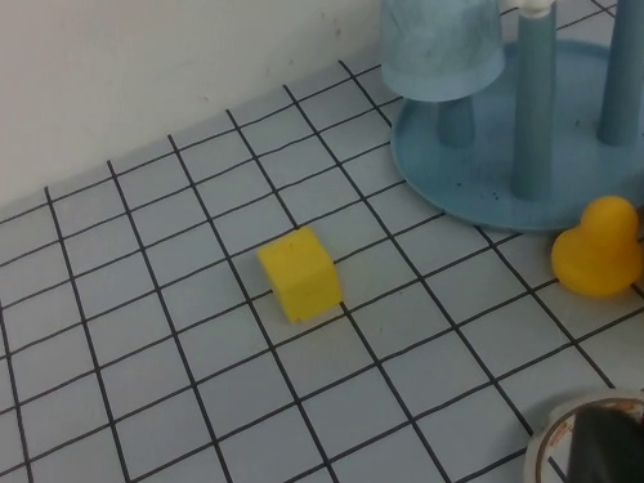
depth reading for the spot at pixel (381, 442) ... 40.5 cm.
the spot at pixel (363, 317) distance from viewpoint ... 46.3 cm.
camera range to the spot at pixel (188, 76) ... 60.1 cm.
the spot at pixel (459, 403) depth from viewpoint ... 41.2 cm.
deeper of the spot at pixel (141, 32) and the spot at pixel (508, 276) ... The spot at pixel (141, 32).
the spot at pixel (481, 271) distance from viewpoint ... 47.2 cm.
